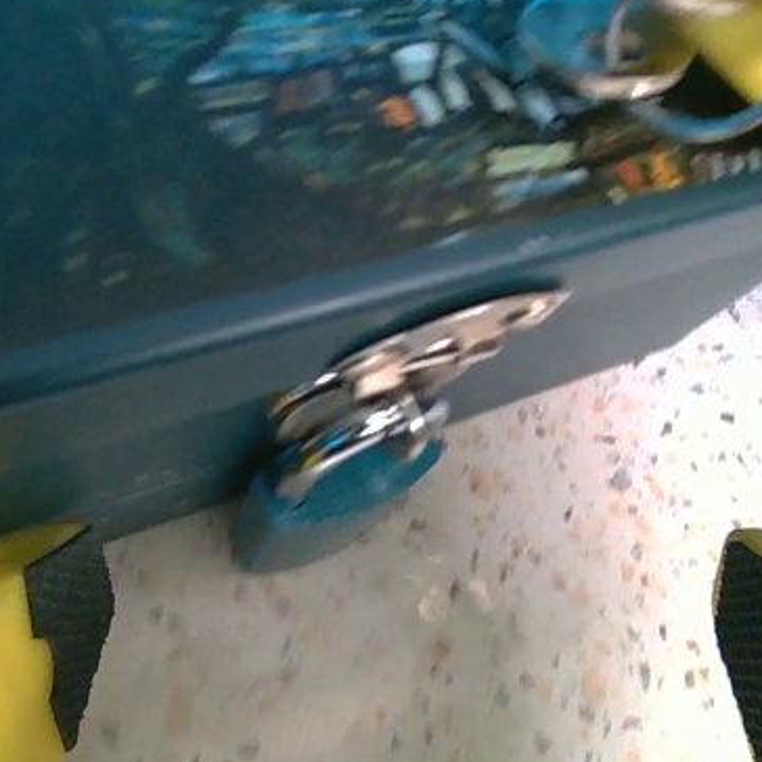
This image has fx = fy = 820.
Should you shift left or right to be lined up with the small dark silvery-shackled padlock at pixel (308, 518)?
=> Left.
